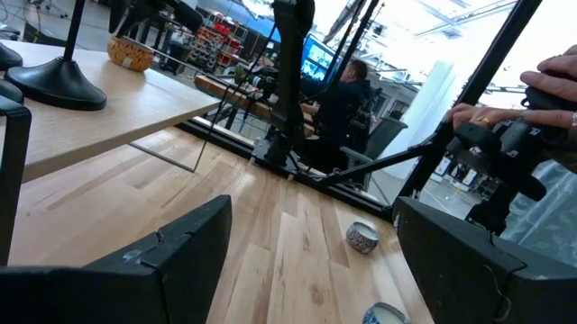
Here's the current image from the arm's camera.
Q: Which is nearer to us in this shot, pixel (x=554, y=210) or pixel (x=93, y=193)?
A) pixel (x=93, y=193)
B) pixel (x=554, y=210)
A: A) pixel (x=93, y=193)
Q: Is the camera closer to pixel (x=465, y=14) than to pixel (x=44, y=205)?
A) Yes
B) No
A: B) No
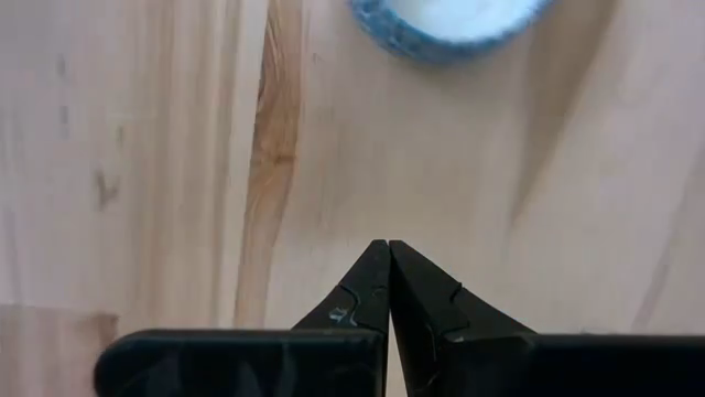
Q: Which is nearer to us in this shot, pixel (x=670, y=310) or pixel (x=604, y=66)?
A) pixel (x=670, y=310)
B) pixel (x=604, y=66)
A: B) pixel (x=604, y=66)
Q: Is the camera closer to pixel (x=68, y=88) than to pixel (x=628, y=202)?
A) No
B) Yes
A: B) Yes
